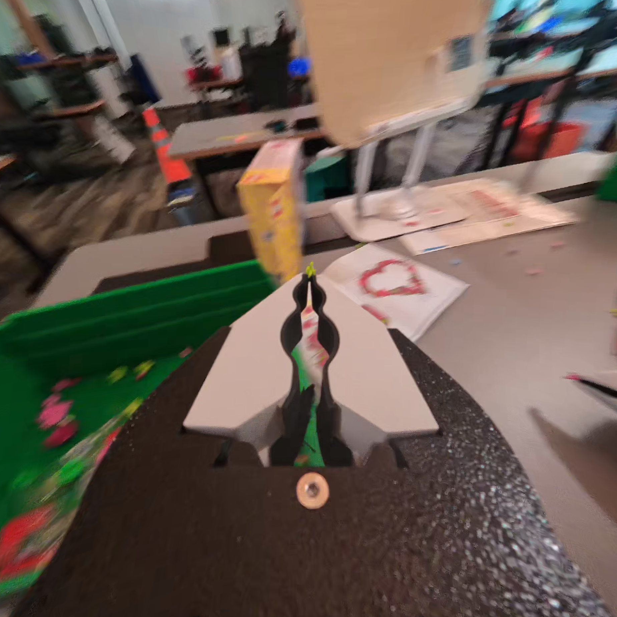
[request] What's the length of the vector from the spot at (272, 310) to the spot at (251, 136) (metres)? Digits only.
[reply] 1.69
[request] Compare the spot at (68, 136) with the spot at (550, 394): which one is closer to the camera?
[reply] spot at (550, 394)
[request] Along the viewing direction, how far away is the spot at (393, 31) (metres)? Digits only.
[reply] 0.34
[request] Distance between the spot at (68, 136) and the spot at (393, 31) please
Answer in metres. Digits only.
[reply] 5.96
